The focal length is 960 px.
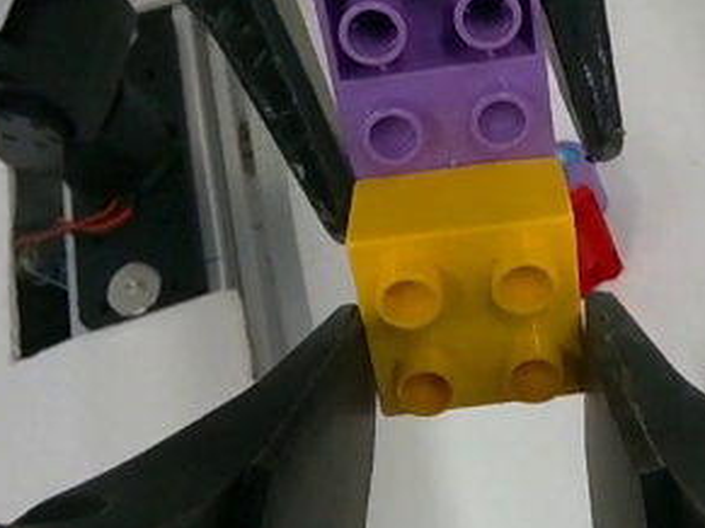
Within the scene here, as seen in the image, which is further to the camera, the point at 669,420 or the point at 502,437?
the point at 502,437

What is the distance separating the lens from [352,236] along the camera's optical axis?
0.441ft

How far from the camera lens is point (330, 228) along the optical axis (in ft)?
0.512

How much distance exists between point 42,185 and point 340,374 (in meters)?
0.511

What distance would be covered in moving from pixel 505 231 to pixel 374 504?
350 millimetres

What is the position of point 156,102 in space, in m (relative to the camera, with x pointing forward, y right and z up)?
(0.563, -0.109, 0.092)

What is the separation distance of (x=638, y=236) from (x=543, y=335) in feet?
1.140

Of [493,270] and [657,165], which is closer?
[493,270]

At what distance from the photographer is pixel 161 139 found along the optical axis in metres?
0.550

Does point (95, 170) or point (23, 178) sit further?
point (23, 178)

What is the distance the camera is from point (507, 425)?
1.488 ft

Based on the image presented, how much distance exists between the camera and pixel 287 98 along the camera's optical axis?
0.142 m

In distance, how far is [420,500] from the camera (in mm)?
455

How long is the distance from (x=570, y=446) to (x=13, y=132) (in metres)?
0.298

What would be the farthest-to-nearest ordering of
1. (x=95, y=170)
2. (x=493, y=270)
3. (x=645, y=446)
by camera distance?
(x=95, y=170) > (x=493, y=270) > (x=645, y=446)

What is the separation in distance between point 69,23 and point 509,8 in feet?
1.198

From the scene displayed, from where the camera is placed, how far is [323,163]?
0.485 ft

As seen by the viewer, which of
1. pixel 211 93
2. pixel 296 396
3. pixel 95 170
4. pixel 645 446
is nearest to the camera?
pixel 645 446

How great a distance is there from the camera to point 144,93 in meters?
0.541

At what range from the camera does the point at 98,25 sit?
1.535 ft

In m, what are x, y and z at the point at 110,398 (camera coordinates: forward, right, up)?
(0.526, -0.122, -0.068)

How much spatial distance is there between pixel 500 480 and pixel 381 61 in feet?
1.114

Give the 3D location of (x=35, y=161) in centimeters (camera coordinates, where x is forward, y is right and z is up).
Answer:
(50.1, -15.4, 5.2)
